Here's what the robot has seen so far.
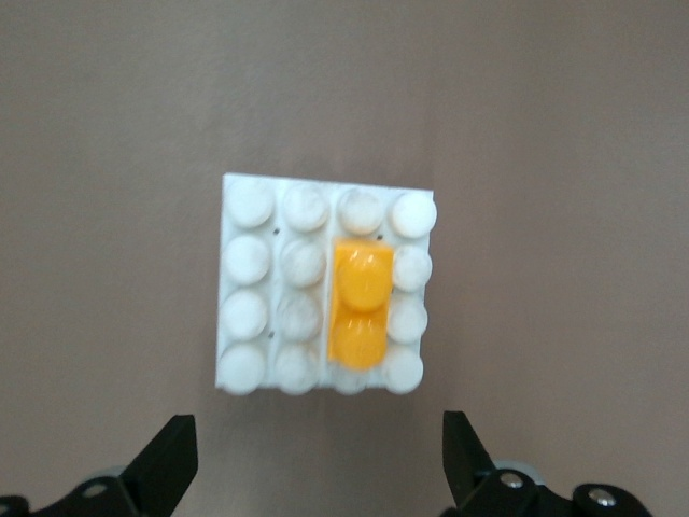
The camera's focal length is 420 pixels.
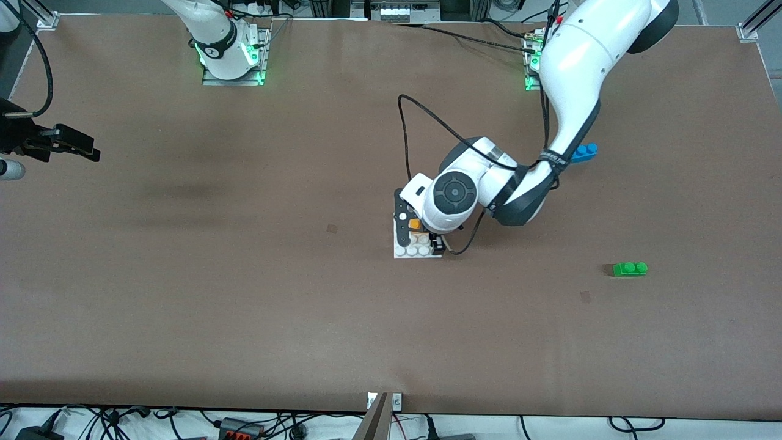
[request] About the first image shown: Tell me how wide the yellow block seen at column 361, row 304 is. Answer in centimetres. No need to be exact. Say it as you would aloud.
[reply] Three centimetres.
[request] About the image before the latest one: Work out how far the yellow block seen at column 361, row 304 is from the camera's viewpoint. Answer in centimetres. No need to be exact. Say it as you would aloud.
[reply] Twenty-one centimetres.
